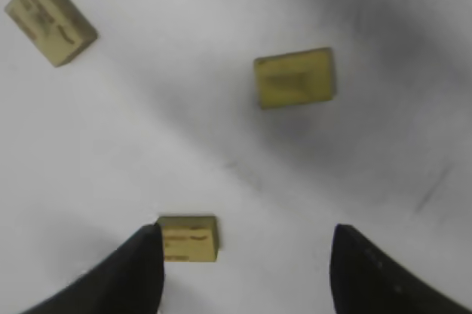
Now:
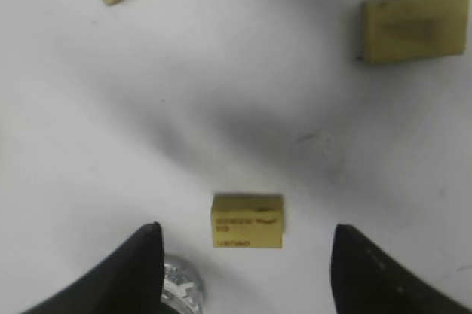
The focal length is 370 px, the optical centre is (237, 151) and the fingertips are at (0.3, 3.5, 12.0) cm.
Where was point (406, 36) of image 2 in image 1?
[284, 86]
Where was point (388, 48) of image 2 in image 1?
[272, 96]
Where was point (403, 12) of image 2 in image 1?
[280, 68]
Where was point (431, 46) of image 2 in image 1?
[306, 94]
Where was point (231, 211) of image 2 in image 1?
[170, 230]
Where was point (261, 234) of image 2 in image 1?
[197, 249]
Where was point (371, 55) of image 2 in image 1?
[262, 102]
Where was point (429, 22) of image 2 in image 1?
[301, 76]
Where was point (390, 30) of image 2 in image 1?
[272, 82]
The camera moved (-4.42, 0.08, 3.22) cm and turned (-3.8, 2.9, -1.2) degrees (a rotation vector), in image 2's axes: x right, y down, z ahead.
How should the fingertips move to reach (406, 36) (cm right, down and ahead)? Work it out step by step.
Match in image 1: (284, 86)
Lens distortion: small
With the camera's turn undone = (284, 86) rotated by (3.8, -2.9, 1.2) degrees = (267, 62)
Parallax in x = 267 - 406 = -139 px
Pixels from centre = 267 - 237 = 30 px
Depth = (focal length · move right - pixels from centre · move ahead) / parallax = (370 · (-4.42) - 30 · 3.22) / (-139) = (-1635.4 - 96.6) / (-139) = -1732 / (-139) = 12.5 cm
Right of the camera = (x - centre x) · depth / focal length = (406 - 237) · 12.5 / 370 = 5.7 cm
Down from the camera = (y - centre y) · depth / focal length = (36 - 151) · 12.5 / 370 = -3.9 cm
From the fingertips = (right, down, depth) - fingertips = (5.7, -3.9, 12.5) - (0.3, 3.5, 12.0) = (5.4, -7.4, 0.5) cm
Between the fingers? no
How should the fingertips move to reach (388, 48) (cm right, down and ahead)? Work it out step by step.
Match in image 1: (272, 96)
Lens distortion: small
With the camera's turn undone = (272, 96) rotated by (3.8, -2.9, 1.2) degrees = (255, 71)
Parallax in x = 255 - 388 = -133 px
Pixels from centre = 255 - 237 = 18 px
Depth = (focal length · move right - pixels from centre · move ahead) / parallax = (370 · (-4.42) - 18 · 3.22) / (-133) = (-1635.4 - 57.96) / (-133) = -1693.36 / (-133) = 12.7 cm
Right of the camera = (x - centre x) · depth / focal length = (388 - 237) · 12.7 / 370 = 5.2 cm
Down from the camera = (y - centre y) · depth / focal length = (48 - 151) · 12.7 / 370 = -3.5 cm
From the fingertips = (right, down, depth) - fingertips = (5.2, -3.5, 12.7) - (0.3, 3.5, 12.0) = (4.9, -7.0, 0.7) cm
Between the fingers? no
